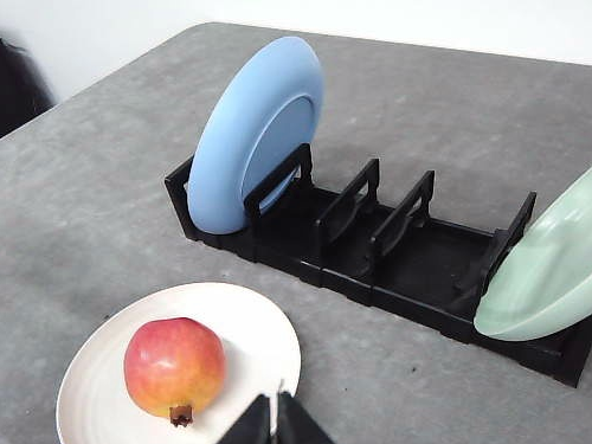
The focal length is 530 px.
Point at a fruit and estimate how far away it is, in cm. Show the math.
Position in the image: (173, 355)
Endpoints: (128, 345), (219, 390)
Span in the image = √((219 − 128)² + (390 − 345)²) = 102 px
True span ≈ 7.7 cm
Depth = focal length × true span ÷ span in the image = 530 × 7.7 ÷ 102 = 40.0 cm
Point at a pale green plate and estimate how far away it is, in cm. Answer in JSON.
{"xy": [576, 259], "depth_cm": 41.6}
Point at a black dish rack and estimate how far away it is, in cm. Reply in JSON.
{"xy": [401, 261], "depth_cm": 49.9}
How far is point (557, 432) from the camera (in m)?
0.369
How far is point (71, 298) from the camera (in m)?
0.561
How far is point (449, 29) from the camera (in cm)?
77.8
